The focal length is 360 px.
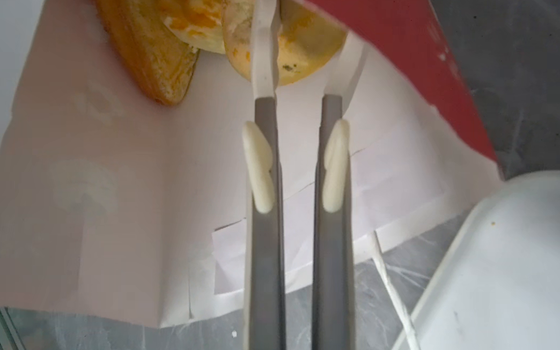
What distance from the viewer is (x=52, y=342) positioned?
1.402 feet

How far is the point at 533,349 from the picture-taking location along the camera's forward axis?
0.15 metres

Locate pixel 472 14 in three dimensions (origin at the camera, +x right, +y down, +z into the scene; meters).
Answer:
(0.101, -0.079, 0.189)

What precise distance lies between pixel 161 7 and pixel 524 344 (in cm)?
27.9

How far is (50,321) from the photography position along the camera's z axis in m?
0.44

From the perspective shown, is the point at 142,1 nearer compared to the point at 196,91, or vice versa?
the point at 142,1

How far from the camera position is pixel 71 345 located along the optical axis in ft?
1.32

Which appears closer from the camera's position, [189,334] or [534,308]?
[534,308]

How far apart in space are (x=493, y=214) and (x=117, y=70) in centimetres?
26.3

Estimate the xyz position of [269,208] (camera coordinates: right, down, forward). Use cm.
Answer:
(-0.2, 0.8, 8.9)

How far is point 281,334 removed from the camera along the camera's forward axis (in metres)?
0.08

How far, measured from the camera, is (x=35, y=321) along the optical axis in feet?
1.51

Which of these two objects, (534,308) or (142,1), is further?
(142,1)

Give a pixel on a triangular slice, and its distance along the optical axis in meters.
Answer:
(142,19), 0.263 meters

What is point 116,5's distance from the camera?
10.40 inches

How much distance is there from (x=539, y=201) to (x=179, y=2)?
0.24 metres

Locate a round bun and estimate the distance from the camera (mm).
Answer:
(292, 61), 169 mm

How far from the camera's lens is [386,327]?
0.19 metres

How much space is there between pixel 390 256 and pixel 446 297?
0.113 feet
